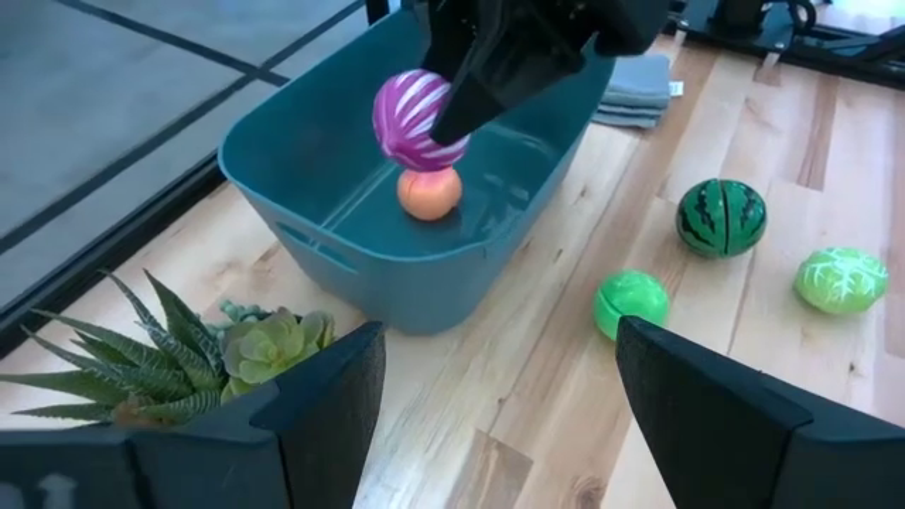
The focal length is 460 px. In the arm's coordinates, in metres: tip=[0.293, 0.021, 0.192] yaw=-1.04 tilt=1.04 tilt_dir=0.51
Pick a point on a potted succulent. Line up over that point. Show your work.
Potted succulent: at (184, 352)
Going straight down, the gripper lands: below the image
Offset right in the image: about -0.137 m
Offset up in the image: about 0.048 m
Image right, in the arm's axes = (cos(yaw), sin(yaw)) = (cos(-1.04), sin(-1.04)) = (0.506, -0.862)
Image up, in the arm's axes = (-sin(yaw), cos(yaw)) = (0.862, 0.506)
Move = offset right * image right + offset up * image up = -0.137 * (0.506, -0.862) + 0.048 * (0.862, 0.506) = (-0.028, 0.142) m
Goal = tip + move = (0.293, 0.021) + (-0.028, 0.142) = (0.265, 0.163) m
Distance to move = sqrt((-0.028)^2 + 0.142^2) = 0.145 m
Lined up before moving (within 0.02 m)? 0.145 >= 0.02, so no
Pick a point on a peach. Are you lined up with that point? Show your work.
Peach: at (429, 191)
Going straight down, the gripper lands: below the image
Offset right in the image: about -0.029 m
Offset up in the image: about 0.225 m
Image right, in the arm's axes = (cos(yaw), sin(yaw)) = (cos(-1.04), sin(-1.04)) = (0.506, -0.862)
Image up, in the arm's axes = (-sin(yaw), cos(yaw)) = (0.862, 0.506)
Move = offset right * image right + offset up * image up = -0.029 * (0.506, -0.862) + 0.225 * (0.862, 0.506) = (0.179, 0.139) m
Goal = tip + move = (0.293, 0.021) + (0.179, 0.139) = (0.472, 0.160) m
Distance to move = sqrt(0.179^2 + 0.139^2) = 0.227 m
Lined up (within 0.02 m)? 0.227 >= 0.02, so no
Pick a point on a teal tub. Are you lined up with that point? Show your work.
Teal tub: at (423, 276)
Going straight down, the gripper lands: below the image
Offset right in the image: about -0.025 m
Offset up in the image: about 0.095 m
Image right, in the arm's axes = (cos(yaw), sin(yaw)) = (cos(-1.04), sin(-1.04)) = (0.506, -0.862)
Image up, in the arm's axes = (-sin(yaw), cos(yaw)) = (0.862, 0.506)
Move = offset right * image right + offset up * image up = -0.025 * (0.506, -0.862) + 0.095 * (0.862, 0.506) = (0.069, 0.070) m
Goal = tip + move = (0.293, 0.021) + (0.069, 0.070) = (0.362, 0.091) m
Distance to move = sqrt(0.069^2 + 0.070^2) = 0.098 m
Lined up (within 0.02 m)? 0.098 >= 0.02, so no
